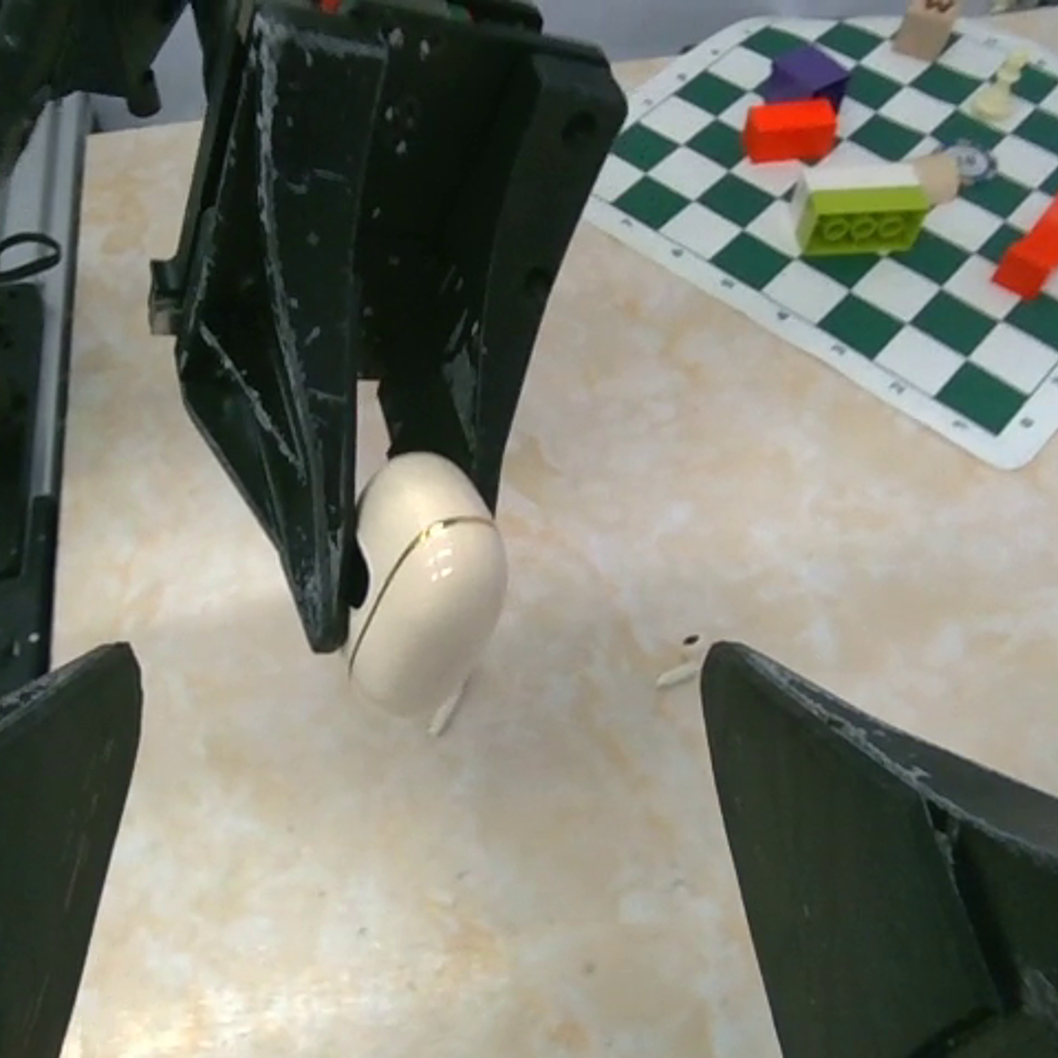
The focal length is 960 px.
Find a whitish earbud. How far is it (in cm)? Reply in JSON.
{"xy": [424, 622], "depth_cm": 18.4}
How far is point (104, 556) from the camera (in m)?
0.479
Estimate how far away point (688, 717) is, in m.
0.425
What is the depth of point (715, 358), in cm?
52.6
